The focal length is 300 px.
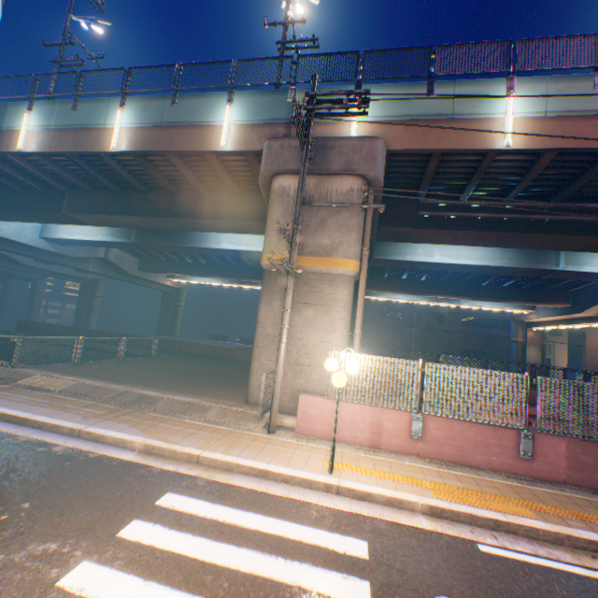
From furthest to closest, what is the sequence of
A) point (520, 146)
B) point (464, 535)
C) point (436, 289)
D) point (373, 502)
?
point (436, 289)
point (520, 146)
point (373, 502)
point (464, 535)

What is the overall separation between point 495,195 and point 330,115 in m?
8.75

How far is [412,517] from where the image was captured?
4957 mm

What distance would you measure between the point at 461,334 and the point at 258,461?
48856mm

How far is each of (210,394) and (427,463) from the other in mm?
6845

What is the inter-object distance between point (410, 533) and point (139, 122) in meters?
16.1

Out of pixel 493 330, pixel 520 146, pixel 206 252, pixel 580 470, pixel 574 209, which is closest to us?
pixel 580 470

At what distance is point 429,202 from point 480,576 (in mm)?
12539

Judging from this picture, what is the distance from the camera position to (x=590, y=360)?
3188cm

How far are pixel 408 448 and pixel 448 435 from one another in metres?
0.96

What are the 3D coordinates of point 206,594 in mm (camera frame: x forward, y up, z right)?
(3119, -3085, -970)

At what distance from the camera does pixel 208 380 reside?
496 inches

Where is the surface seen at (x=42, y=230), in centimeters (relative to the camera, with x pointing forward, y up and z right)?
(2425, 557, -2080)

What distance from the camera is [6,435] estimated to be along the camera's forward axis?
6195 mm

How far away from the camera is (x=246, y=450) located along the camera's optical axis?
635 cm

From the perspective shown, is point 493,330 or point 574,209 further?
point 493,330

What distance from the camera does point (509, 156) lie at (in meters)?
10.6

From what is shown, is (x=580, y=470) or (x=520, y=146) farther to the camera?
(x=520, y=146)

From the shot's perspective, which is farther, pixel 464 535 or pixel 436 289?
pixel 436 289

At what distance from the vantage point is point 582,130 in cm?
942

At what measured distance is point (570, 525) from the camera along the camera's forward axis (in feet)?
16.1

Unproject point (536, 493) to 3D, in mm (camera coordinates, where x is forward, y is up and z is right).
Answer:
(5938, -3869, 4722)

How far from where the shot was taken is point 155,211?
632 inches
